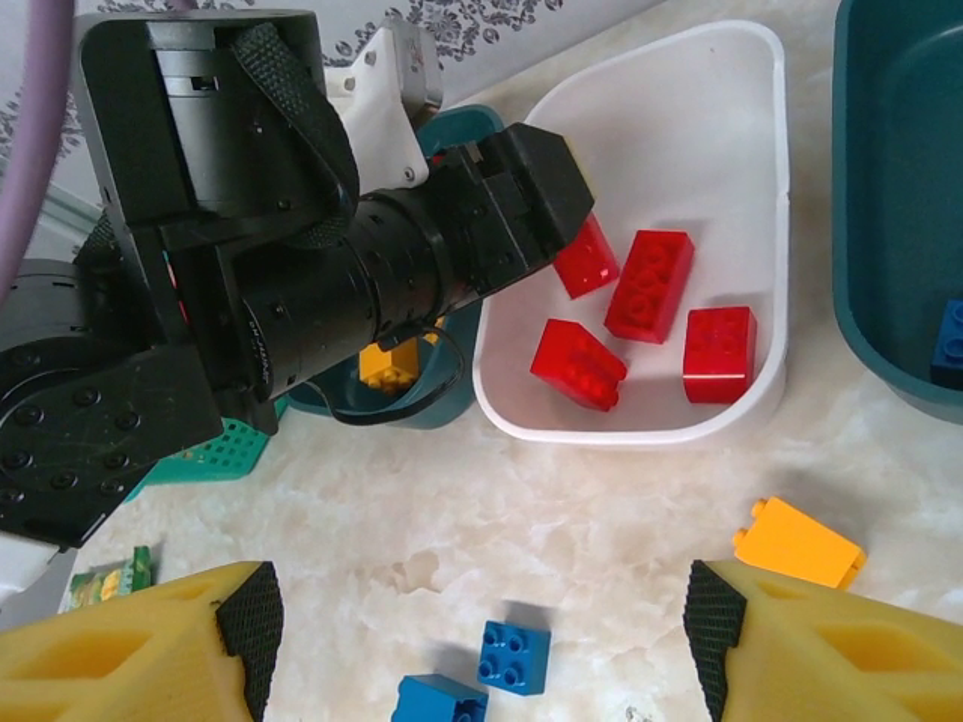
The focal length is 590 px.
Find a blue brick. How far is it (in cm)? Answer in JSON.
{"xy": [513, 665], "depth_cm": 30.8}
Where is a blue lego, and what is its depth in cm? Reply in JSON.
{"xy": [429, 698], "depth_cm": 31.6}
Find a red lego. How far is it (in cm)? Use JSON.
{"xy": [574, 361], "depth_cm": 31.0}
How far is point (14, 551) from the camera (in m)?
0.167
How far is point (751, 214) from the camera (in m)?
0.343
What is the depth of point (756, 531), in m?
0.256
